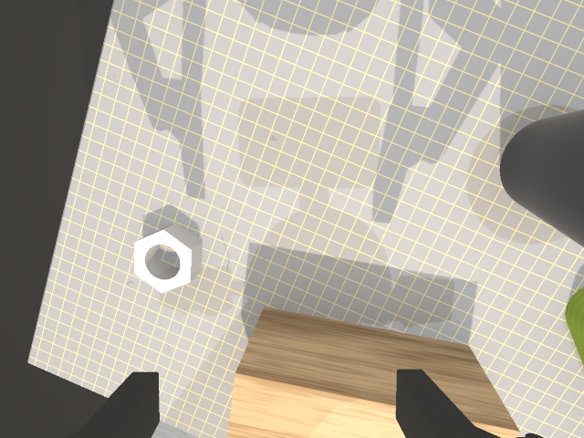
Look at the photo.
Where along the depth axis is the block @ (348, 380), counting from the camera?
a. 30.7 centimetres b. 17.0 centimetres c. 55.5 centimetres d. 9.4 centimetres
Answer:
b
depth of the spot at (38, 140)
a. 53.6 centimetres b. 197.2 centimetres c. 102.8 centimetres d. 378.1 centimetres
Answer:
c
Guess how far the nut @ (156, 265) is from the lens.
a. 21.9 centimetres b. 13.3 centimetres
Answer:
a
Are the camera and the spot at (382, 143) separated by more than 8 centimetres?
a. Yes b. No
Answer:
a
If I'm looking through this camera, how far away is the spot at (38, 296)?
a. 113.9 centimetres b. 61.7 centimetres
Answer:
a
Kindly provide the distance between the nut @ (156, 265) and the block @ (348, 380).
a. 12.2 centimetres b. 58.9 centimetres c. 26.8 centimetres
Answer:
a
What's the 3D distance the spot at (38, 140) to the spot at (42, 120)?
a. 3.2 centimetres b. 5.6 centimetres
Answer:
b
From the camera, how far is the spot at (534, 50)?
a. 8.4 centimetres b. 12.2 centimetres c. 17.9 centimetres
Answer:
c
